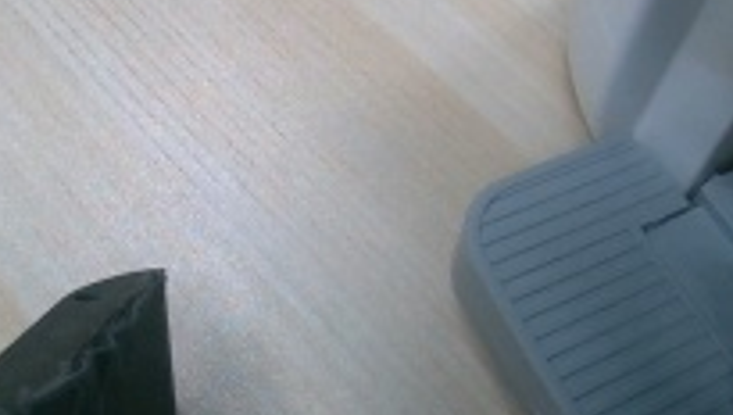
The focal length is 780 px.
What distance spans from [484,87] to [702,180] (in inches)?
1.75

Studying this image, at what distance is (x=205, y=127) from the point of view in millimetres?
135

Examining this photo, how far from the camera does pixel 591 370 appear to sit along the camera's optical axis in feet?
0.350

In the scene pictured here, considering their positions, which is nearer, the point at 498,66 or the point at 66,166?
the point at 66,166

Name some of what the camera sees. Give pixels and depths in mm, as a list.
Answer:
- grey foot pedal (631, 366): 108 mm

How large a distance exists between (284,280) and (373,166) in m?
0.027

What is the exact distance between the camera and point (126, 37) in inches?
5.71

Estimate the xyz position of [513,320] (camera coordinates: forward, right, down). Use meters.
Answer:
(0.110, 0.021, 0.016)

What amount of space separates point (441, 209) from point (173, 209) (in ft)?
0.144

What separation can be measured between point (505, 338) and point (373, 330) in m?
0.020

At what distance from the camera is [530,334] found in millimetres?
109

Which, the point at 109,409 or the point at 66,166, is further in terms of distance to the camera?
the point at 66,166

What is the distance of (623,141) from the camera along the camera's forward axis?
129mm

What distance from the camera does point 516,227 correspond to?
118 millimetres

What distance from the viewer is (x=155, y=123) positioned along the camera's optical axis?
0.135 meters

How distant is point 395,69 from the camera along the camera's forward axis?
0.486ft

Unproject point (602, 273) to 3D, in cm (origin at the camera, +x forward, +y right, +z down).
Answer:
(11.5, 3.5, 1.0)
